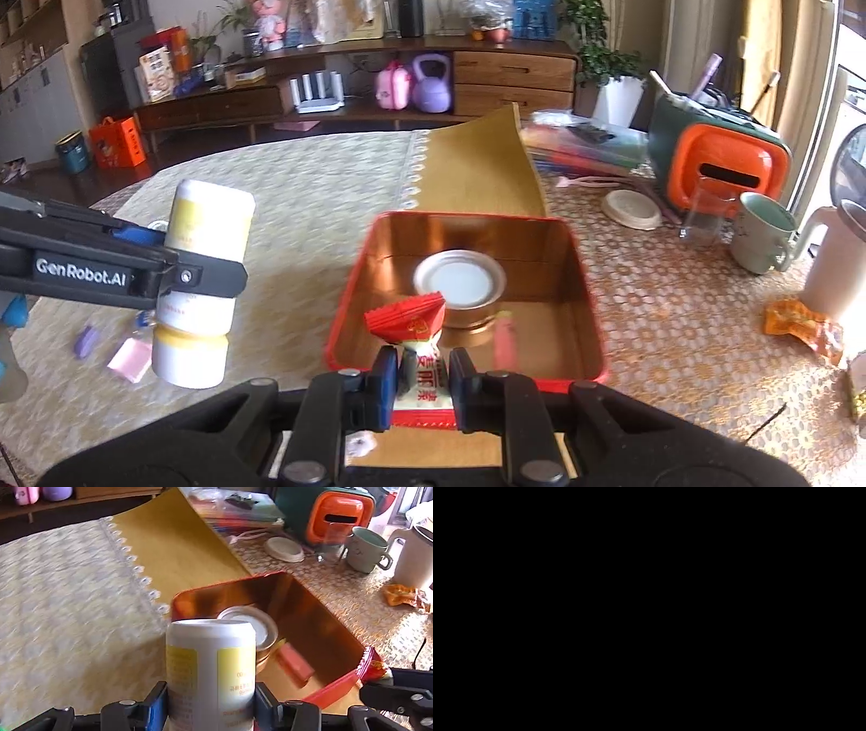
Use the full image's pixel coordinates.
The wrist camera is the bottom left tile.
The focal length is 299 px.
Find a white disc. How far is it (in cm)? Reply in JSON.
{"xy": [284, 548], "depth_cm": 58.2}
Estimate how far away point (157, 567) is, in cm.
49.0
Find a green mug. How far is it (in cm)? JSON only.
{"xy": [367, 548], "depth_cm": 53.2}
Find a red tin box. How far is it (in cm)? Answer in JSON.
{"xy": [314, 606], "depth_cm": 38.7}
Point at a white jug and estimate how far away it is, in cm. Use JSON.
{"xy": [417, 560], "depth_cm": 50.3}
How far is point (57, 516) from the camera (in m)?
1.539
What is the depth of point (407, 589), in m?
0.527
